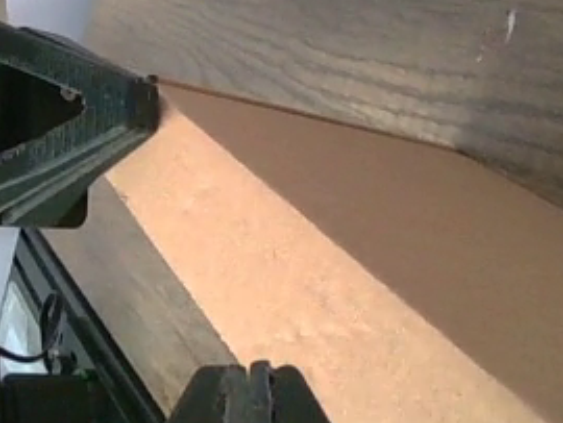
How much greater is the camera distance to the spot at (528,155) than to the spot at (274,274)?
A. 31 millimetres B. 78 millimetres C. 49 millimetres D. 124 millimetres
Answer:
D
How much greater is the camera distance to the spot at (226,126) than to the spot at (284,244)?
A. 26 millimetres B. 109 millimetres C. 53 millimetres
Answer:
C
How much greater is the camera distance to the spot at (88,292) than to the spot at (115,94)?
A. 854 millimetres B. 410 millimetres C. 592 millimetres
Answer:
B
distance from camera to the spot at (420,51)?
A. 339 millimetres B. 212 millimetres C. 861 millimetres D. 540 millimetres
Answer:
A
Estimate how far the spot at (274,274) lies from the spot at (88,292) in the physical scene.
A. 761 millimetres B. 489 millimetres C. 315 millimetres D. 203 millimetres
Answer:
B
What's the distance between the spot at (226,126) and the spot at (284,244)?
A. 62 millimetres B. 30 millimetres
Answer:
A
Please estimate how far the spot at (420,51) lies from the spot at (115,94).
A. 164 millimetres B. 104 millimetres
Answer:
A
